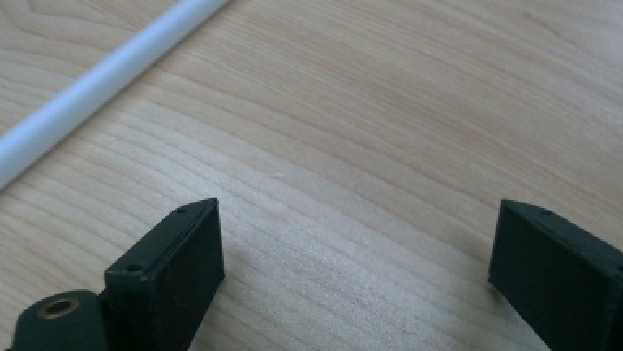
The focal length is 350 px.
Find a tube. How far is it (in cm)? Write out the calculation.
Pixel: (86, 90)
Edge pixels: (82, 73), (106, 102)
Span in the image = √((106 − 82)² + (102 − 73)²) = 38 px
True span ≈ 1.5 cm
Depth = focal length × true span ÷ span in the image = 350 × 1.5 ÷ 38 = 13.8 cm
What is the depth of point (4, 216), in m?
0.115
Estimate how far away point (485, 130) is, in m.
0.128
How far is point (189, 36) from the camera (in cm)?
14.9
